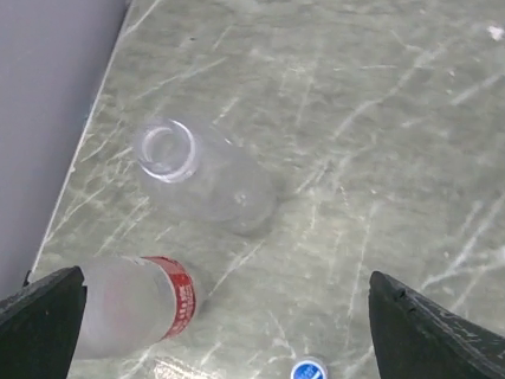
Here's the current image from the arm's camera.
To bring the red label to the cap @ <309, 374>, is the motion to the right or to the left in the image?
right
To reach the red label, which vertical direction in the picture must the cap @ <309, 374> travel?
up
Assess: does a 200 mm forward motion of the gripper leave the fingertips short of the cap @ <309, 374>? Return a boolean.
False
